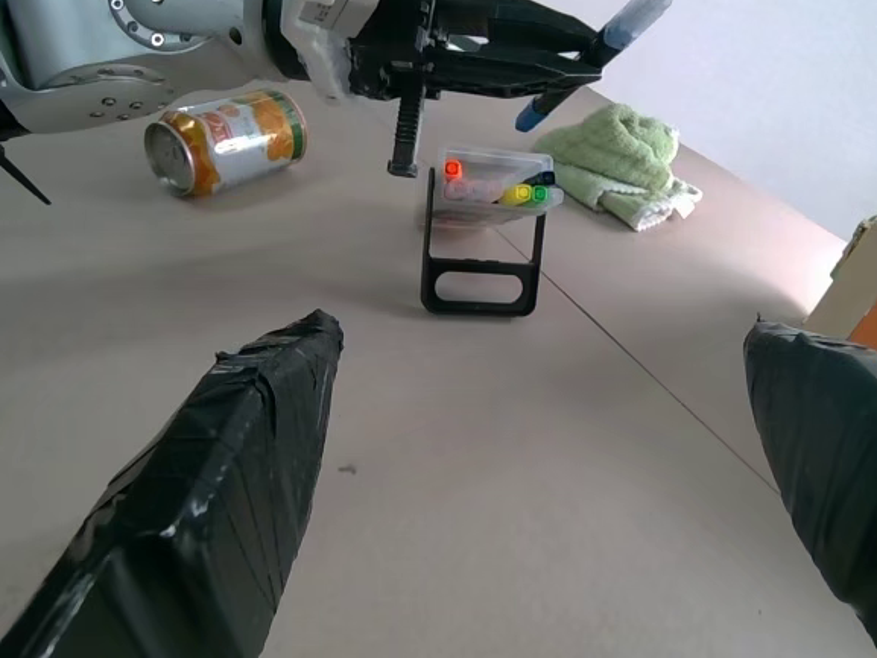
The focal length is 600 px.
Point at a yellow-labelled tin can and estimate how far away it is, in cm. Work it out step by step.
Position in the image: (227, 143)
Opposite edges: (150, 165), (303, 119)
Apparent size = sqrt((303 - 150)**2 + (165 - 119)**2) = 160 px
True size ~ 11.4 cm
Depth = focal length * true size / apparent size = 600 * 11.4 / 160 = 42.8 cm
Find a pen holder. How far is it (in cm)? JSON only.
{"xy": [496, 184], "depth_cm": 34.9}
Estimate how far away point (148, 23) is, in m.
0.252
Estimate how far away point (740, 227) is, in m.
0.572
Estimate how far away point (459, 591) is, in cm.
24.0
